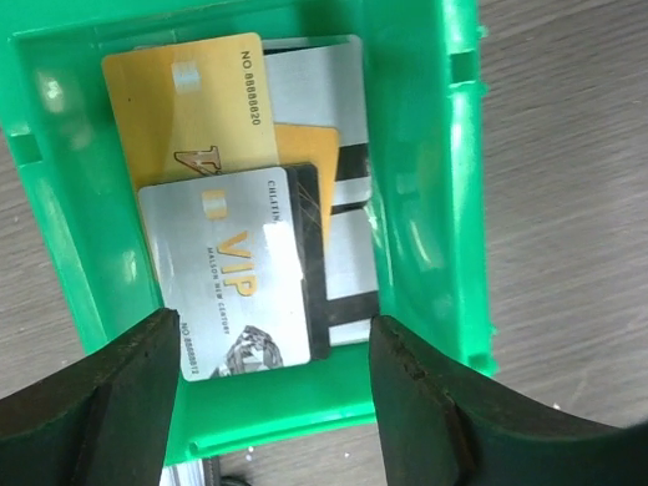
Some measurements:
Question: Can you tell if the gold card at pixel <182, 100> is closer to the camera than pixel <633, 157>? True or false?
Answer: true

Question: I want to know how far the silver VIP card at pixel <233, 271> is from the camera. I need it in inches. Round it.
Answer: 8 in, roughly.

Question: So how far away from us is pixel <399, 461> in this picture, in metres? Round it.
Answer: 0.11 m.

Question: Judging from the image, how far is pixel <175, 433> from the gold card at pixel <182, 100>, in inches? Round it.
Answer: ~5 in

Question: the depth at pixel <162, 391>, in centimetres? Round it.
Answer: About 12 cm.

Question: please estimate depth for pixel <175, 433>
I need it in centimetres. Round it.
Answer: Approximately 20 cm.

